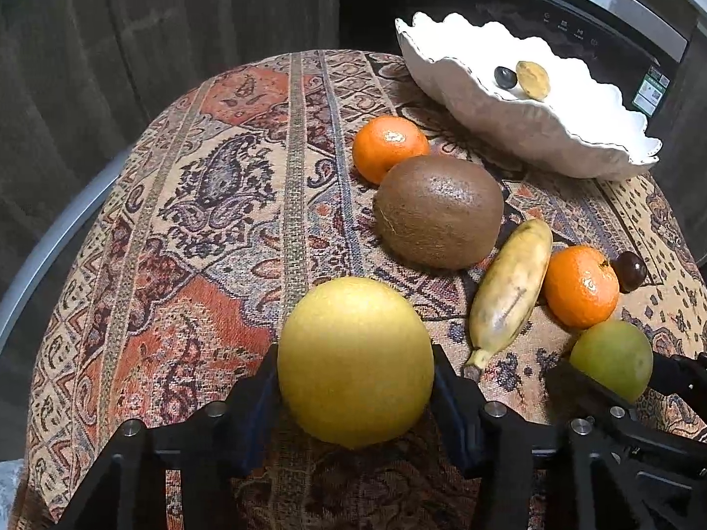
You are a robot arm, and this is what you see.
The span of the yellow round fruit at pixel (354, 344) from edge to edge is 50 mm.
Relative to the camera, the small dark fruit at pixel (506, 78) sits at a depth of 259 mm.
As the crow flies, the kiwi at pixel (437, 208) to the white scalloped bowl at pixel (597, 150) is 132 mm.
